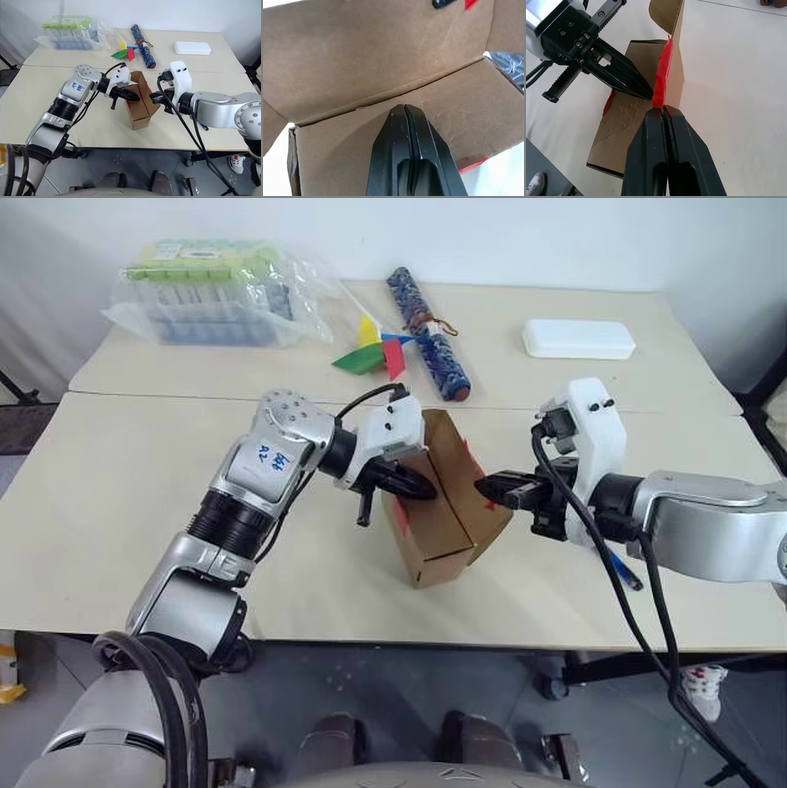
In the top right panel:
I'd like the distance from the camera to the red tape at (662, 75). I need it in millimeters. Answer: Estimated at 95 millimeters.
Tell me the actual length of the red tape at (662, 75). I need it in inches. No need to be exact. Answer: Roughly 2 inches.
